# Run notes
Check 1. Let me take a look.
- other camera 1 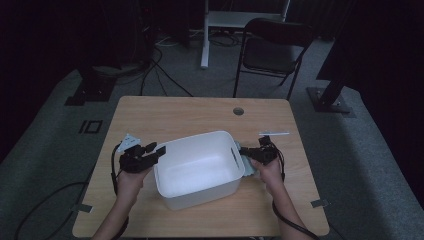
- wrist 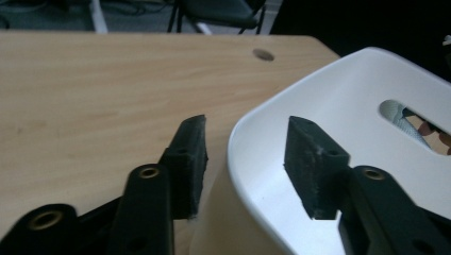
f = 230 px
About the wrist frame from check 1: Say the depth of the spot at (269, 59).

49.3 centimeters.

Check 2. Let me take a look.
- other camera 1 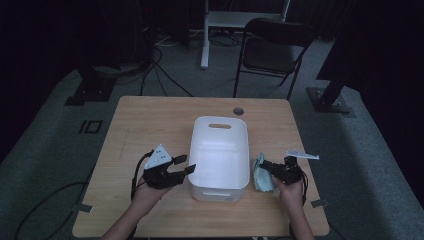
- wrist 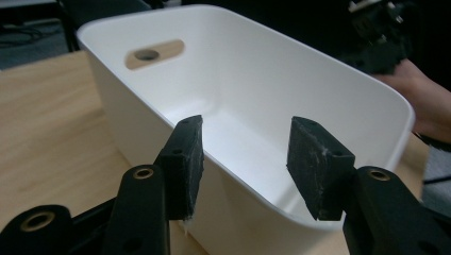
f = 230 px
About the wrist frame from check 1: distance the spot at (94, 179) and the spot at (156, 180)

18.7 centimeters.

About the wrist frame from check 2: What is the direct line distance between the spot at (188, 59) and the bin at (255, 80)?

9.9 centimeters.

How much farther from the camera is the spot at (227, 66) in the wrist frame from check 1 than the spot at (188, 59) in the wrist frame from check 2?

10.0 centimeters.

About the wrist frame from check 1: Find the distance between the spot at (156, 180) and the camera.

6.7 centimeters.

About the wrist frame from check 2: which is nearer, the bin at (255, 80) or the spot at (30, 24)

The bin at (255, 80).

